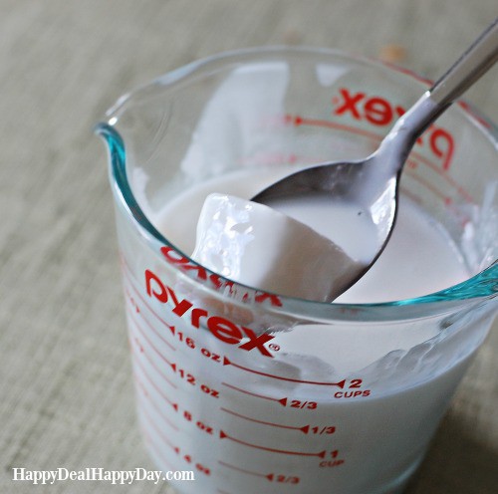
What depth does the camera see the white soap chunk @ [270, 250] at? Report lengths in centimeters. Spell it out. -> Thirty-four centimetres
